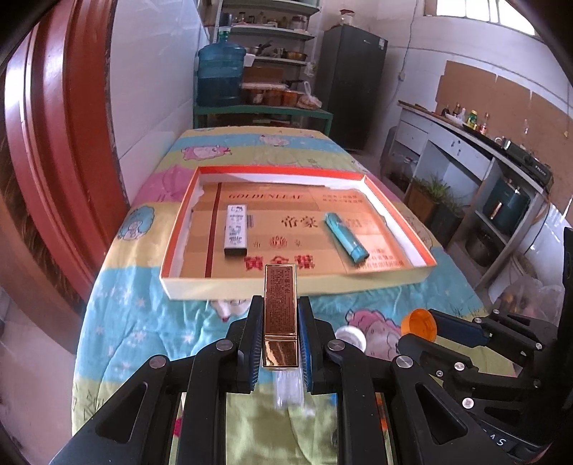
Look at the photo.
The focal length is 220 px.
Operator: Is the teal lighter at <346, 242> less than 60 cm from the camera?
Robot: yep
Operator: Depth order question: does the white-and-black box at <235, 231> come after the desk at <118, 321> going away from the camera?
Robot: yep
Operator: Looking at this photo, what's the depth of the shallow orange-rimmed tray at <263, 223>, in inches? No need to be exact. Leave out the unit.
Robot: 11
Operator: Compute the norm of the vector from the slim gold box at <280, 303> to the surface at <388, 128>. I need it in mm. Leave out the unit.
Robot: 2528
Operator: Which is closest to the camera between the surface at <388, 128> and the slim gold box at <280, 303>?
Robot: slim gold box at <280, 303>
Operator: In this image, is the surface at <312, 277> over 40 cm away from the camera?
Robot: nope
